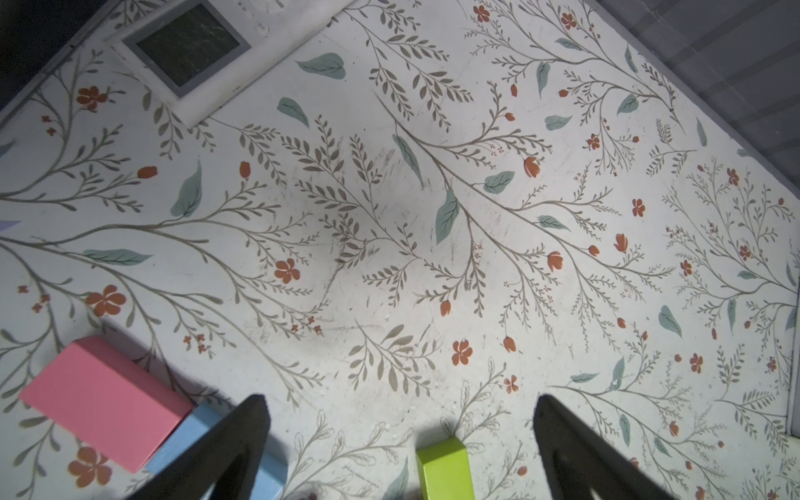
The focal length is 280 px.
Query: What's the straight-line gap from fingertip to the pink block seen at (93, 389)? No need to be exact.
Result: Something like 15 centimeters.
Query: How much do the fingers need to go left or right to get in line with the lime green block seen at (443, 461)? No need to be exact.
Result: Approximately 3 centimeters right.
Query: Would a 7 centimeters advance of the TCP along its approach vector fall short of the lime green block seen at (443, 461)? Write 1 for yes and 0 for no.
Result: 0
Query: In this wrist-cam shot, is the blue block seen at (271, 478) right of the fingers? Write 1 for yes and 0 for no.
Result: 0
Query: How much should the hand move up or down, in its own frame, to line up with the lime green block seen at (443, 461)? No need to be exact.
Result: Just 10 centimeters down.
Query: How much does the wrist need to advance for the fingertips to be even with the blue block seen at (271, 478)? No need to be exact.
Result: Roughly 2 centimeters ahead of the tips.
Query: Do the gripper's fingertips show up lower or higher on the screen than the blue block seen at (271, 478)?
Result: In the picture, the gripper's fingertips appear higher than the blue block seen at (271, 478).
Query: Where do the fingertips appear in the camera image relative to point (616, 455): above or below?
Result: The fingertips appear above point (616, 455) in the camera image.
